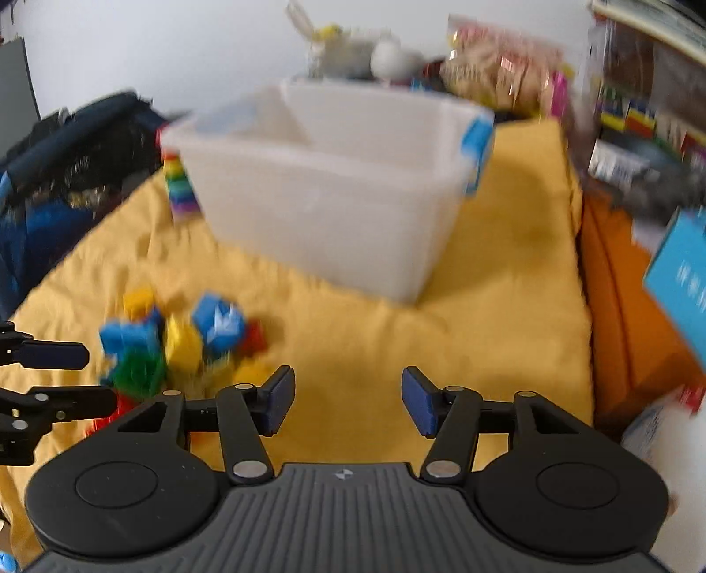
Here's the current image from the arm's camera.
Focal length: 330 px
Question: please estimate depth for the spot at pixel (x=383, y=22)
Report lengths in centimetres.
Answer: 50.6 centimetres

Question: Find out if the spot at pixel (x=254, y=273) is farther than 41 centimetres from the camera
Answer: No

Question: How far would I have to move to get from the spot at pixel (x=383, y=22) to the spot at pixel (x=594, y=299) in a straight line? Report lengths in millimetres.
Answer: 653 millimetres

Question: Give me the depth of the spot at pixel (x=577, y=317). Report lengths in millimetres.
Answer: 241 millimetres

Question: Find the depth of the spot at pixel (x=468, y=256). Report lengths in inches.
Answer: 12.1 inches

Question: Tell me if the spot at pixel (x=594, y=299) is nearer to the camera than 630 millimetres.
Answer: Yes

